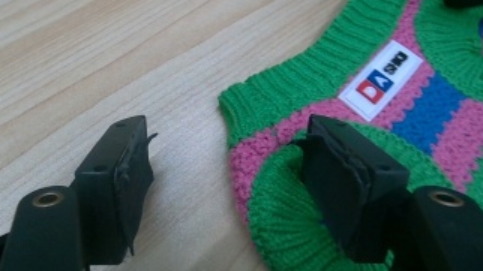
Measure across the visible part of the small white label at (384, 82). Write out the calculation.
Actual span ~ 1.4 cm
Edges: (366, 65), (397, 94)
Span in the image = sqrt((397 - 366)**2 + (94 - 65)**2) = 42 px
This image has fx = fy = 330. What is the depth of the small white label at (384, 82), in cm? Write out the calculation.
Distance = focal length * actual span / span in the image = 330 * 1.4 / 42 = 11.0 cm
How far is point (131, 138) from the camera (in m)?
0.084
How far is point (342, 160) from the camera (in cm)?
7.6
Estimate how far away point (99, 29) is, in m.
0.135
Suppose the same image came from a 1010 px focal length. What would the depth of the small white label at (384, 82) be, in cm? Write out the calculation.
Distance = focal length * actual span / span in the image = 1010 * 1.4 / 42 = 33.7 cm
